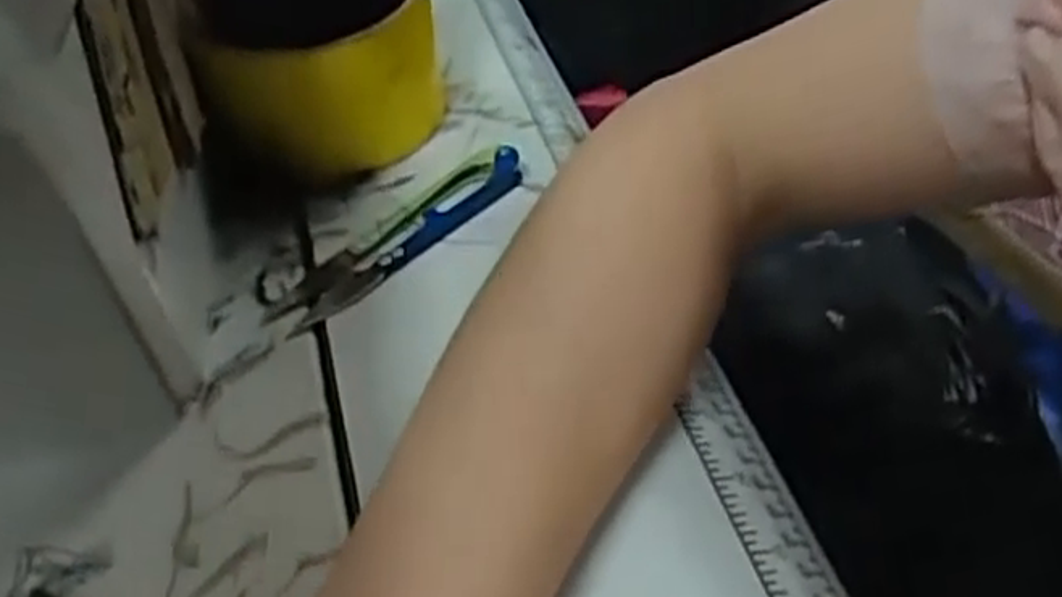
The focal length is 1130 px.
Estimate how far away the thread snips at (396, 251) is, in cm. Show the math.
Edge pixels: (271, 320), (521, 156)
True size ≈ 10.2 cm
Apparent size = √((521 - 271)² + (320 - 156)²) = 299 px
Depth = focal length × true size / apparent size = 1130 × 10.2 / 299 = 38.5 cm
